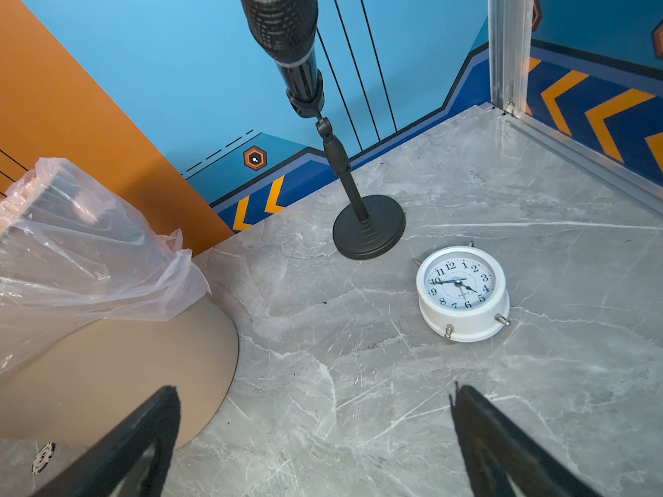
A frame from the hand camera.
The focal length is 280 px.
the white clock seen at 462,292 distance from the spot at 262,310: 28.7 centimeters.
the spot at 147,203 depth (from camera): 52.4 centimeters.
depth to the white clock seen at 462,292: 29.1 centimeters.
the spot at 555,326 range from camera: 27.7 centimeters.
